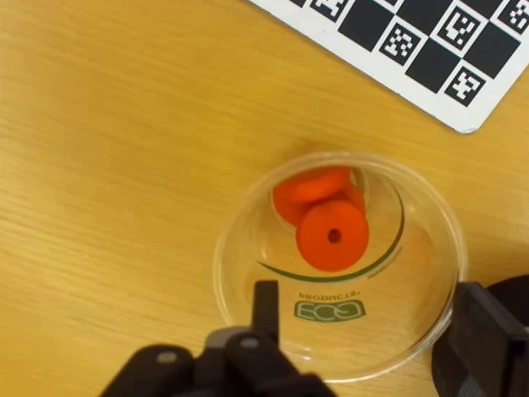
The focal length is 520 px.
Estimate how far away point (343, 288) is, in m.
0.256
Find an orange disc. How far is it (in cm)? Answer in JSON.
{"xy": [332, 230], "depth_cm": 27.2}
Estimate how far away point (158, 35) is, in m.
0.263
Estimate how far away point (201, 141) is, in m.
0.285
